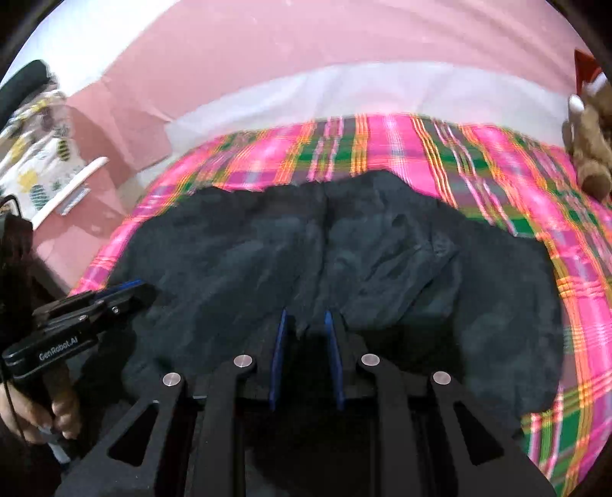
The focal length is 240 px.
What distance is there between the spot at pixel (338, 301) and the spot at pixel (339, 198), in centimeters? Around 9.4 cm.
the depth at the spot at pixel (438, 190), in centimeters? Around 29.7 cm.
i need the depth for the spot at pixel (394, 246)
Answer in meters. Around 0.137 m.
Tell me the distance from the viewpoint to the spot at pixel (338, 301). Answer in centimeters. Around 12.8 cm.
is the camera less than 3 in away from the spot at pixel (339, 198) No.
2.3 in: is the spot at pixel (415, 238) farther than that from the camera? Yes.
